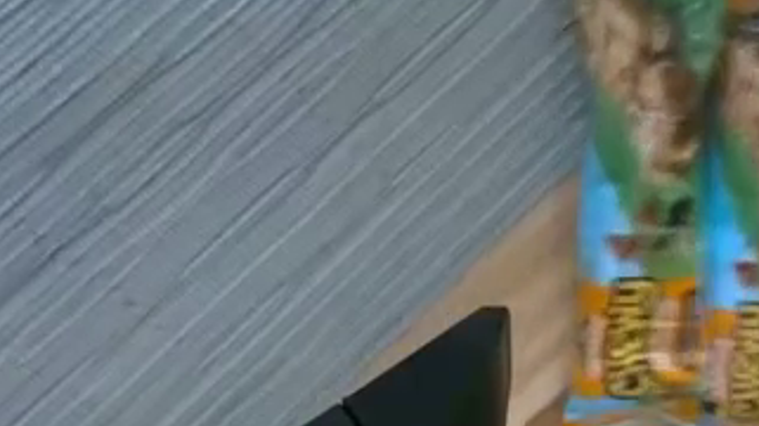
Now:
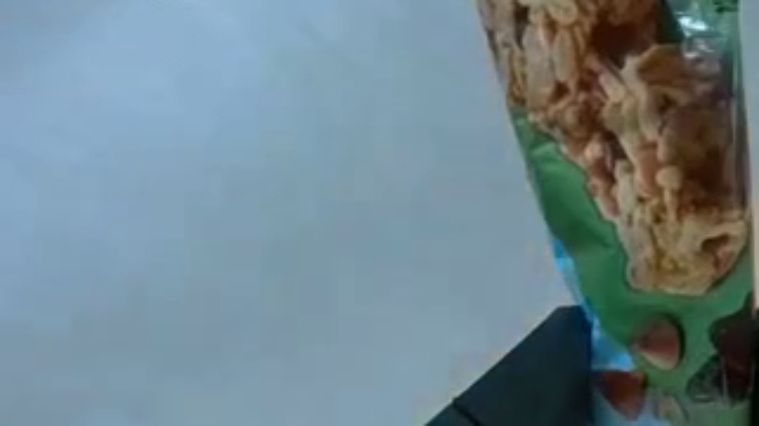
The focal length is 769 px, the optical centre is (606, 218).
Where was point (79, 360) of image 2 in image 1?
out of view
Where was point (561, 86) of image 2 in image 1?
moved
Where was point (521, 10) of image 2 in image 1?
moved
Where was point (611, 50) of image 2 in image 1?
moved
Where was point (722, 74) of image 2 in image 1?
moved
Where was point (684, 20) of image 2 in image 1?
moved
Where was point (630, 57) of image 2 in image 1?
moved
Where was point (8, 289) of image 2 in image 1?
out of view
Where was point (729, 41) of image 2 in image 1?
moved
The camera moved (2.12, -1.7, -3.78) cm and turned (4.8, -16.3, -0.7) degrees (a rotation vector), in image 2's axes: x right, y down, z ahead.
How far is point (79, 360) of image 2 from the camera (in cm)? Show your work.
In image 1: out of view, so can't triangulate
Depth by eye ≈ 19.8 cm
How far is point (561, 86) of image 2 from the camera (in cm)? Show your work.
In image 1: it moved, so can't triangulate
Depth by eye ≈ 8.4 cm
